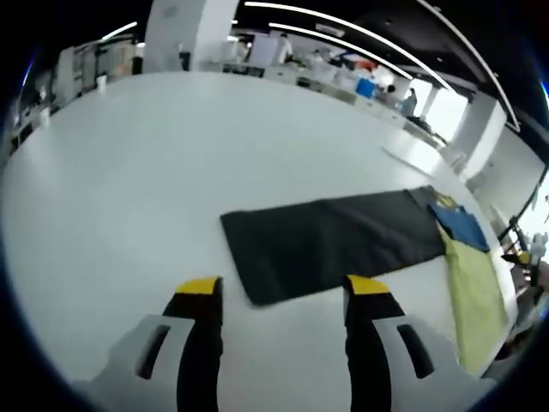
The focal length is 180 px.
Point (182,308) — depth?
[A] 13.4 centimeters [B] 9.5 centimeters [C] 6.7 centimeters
C
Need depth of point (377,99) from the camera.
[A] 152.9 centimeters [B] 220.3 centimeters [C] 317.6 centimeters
C
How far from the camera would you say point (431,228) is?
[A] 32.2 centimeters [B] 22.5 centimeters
B
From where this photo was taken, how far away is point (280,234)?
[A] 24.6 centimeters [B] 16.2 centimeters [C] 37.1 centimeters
B
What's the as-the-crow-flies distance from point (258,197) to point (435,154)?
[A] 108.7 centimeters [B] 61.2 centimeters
A
